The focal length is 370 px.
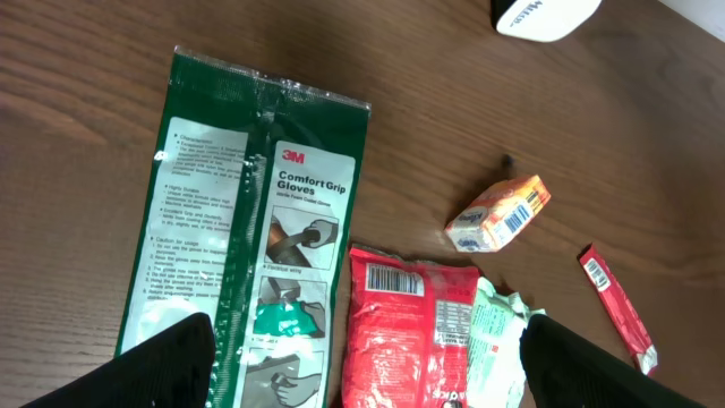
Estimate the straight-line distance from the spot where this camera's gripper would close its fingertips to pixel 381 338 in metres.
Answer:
0.175

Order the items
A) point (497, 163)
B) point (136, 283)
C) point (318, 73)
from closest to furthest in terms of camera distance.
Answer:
1. point (136, 283)
2. point (318, 73)
3. point (497, 163)

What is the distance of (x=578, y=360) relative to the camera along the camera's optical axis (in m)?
0.070

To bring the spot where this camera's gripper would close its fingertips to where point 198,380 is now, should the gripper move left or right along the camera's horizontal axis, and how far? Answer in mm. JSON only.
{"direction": "left", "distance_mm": 39}

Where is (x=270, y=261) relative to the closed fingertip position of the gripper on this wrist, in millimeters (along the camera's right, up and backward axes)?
(-63, -4, -154)

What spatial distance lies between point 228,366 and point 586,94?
0.434 m

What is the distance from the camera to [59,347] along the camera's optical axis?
0.216 meters

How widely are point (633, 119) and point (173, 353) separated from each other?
0.517m

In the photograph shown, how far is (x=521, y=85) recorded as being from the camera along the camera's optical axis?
36.7 cm

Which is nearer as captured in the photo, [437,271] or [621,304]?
[437,271]

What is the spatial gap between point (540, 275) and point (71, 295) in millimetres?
374

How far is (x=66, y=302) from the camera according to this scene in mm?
218

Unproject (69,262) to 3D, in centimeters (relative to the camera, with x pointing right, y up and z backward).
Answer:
(-17.9, -3.5, -22.1)

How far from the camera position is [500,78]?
35.7cm

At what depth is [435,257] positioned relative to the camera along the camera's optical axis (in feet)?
1.031

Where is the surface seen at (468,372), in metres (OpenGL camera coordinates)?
(0.081, -0.131, -0.287)

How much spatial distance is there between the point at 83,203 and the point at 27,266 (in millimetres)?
45

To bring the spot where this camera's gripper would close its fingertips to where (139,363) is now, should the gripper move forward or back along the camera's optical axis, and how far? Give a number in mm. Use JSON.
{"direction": "back", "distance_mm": 27}

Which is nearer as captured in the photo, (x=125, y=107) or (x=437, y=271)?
(x=125, y=107)

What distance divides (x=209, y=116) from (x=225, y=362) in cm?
16.2

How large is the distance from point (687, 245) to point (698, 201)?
0.206ft

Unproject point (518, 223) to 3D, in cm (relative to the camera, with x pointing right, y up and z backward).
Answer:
(11.8, -1.4, -28.3)

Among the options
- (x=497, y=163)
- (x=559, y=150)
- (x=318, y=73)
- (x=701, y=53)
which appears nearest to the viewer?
(x=318, y=73)

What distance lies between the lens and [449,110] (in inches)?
13.07

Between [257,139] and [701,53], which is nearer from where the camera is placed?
[257,139]

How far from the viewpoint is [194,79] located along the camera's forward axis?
0.794 feet

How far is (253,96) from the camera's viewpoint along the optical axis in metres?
0.255
